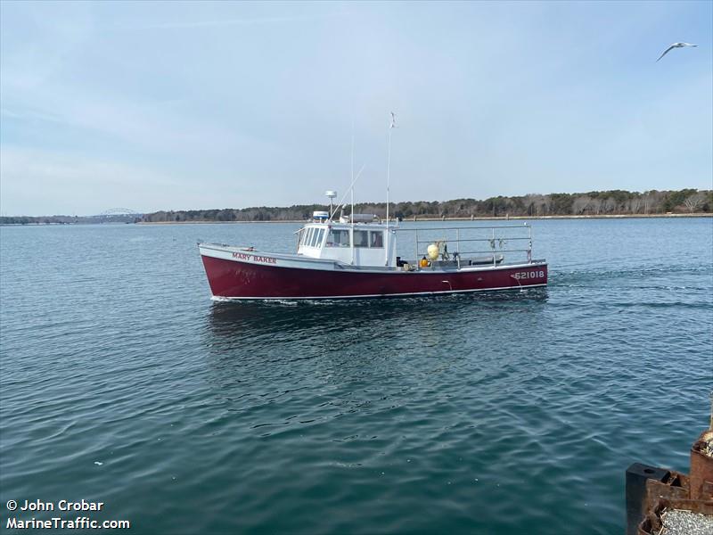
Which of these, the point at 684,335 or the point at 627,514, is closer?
the point at 627,514

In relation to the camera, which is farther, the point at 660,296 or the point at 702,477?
the point at 660,296

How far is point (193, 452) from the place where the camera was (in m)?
8.55

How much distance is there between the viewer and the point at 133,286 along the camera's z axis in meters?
29.7

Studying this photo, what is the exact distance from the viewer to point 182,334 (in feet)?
57.3

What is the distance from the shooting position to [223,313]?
2067cm

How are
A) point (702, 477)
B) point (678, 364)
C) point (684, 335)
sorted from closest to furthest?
point (702, 477), point (678, 364), point (684, 335)

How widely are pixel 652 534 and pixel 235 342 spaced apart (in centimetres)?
1353

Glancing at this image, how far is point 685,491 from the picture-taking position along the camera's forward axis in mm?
5156

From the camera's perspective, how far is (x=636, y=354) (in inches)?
548

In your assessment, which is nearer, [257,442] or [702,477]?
[702,477]

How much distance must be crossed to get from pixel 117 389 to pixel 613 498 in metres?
11.3

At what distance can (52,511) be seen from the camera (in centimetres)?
706

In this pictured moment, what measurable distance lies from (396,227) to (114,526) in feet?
61.2

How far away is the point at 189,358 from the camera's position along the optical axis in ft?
47.6

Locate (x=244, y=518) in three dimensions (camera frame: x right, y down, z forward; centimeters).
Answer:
(-162, 363, 659)

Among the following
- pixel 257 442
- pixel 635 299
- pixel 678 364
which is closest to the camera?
pixel 257 442

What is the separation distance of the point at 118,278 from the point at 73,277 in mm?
3693

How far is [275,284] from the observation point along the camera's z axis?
21.8m

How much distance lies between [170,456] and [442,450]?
5.01m

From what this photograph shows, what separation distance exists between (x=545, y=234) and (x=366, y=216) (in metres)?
62.3

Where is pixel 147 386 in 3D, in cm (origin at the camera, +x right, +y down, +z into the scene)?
(-550, 313, 1200)

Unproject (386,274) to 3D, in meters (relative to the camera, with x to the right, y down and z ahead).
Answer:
(1.49, 0.33, 22.67)
